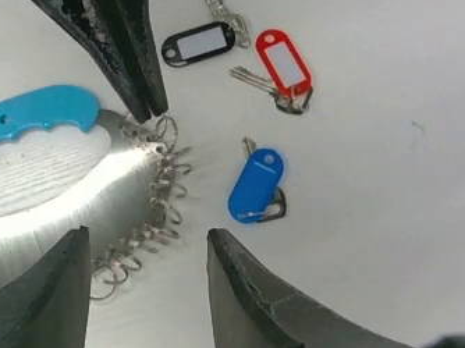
Q: Of the light-blue oblong handle at (x=59, y=105) or the blue tag at (x=256, y=185), which one would someone be wrong to call the one on the left in this photo?
A: the blue tag
Q: If the image were displayed upside down on a monitor, which of the blue tag at (x=256, y=185) or the light-blue oblong handle at (x=59, y=105) would a viewer see further up the screen?
A: the blue tag
Q: Suppose a straight sweep across the picture passes the light-blue oblong handle at (x=59, y=105) and then the blue tag at (x=256, y=185). Does it end on the right or left side?
A: right
